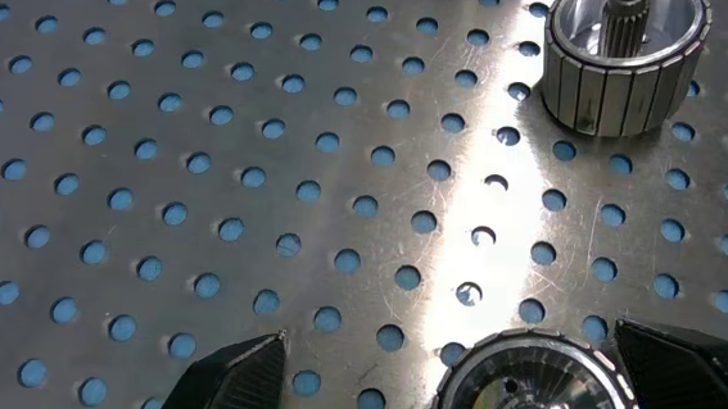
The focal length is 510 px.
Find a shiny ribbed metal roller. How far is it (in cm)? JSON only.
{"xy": [625, 33], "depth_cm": 12.0}
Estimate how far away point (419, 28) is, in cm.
15.1
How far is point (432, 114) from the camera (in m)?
0.14
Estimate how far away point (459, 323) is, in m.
0.12
